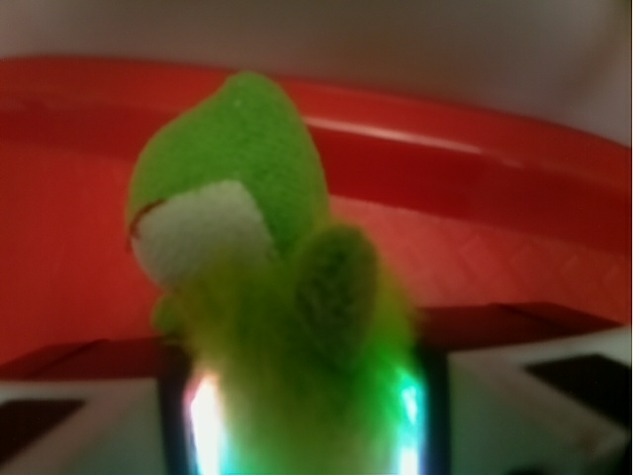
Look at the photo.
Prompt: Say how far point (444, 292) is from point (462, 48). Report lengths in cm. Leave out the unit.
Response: 6.3

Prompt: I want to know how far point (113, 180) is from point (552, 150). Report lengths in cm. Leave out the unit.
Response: 10.1

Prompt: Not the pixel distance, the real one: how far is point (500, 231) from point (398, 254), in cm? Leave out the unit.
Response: 2.4

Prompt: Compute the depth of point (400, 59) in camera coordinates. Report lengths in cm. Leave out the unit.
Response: 8.1

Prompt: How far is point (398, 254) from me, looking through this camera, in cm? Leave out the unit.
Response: 7.2

